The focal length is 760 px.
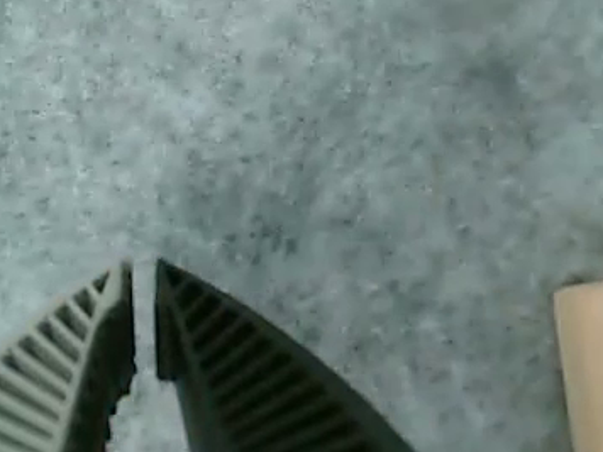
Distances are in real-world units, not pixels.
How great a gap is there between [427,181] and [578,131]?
0.106 feet

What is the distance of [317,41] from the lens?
0.498 ft

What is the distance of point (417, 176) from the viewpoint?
157 millimetres

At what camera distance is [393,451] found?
88 mm

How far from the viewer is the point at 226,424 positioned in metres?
0.093

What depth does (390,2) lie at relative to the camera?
6.06 inches

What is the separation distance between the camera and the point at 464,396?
6.37 inches

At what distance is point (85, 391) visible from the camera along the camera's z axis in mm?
96

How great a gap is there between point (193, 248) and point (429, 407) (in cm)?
5.7

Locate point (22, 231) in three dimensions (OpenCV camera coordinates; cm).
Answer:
(-5.4, 0.1, 14.5)

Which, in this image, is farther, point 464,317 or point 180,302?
point 464,317

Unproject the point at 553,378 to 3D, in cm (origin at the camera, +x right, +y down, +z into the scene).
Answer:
(5.1, 3.1, 16.5)

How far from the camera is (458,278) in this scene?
0.525 feet

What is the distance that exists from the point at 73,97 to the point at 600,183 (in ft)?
0.352

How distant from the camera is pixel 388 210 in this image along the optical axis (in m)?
0.157

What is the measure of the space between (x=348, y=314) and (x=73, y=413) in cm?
7.6

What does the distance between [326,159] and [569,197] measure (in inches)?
1.98

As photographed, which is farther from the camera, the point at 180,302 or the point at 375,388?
the point at 375,388

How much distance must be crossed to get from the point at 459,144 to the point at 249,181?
0.141 ft

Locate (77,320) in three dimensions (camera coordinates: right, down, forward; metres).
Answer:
(-0.032, 0.014, 0.109)
